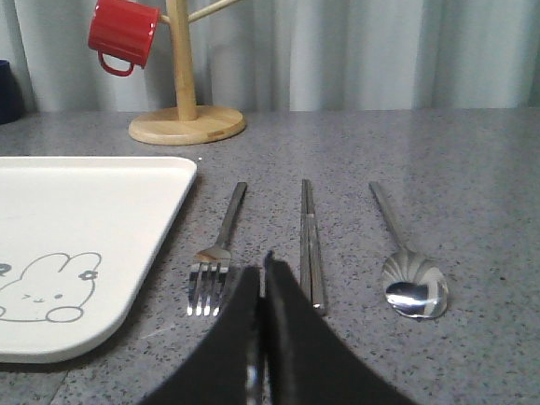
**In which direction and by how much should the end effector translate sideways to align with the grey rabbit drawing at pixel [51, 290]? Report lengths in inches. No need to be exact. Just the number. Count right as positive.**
-5

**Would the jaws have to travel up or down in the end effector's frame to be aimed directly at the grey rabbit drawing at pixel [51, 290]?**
down

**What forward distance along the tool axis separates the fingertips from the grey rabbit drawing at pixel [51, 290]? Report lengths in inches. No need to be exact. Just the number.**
6

